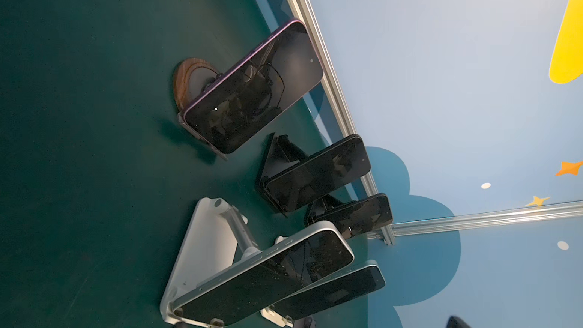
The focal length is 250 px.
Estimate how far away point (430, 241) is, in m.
0.874
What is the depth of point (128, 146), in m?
0.202
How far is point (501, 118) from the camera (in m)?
0.568
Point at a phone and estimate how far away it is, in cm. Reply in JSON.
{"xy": [241, 102], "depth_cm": 24.9}
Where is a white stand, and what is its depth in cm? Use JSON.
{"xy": [206, 256], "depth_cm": 24.5}
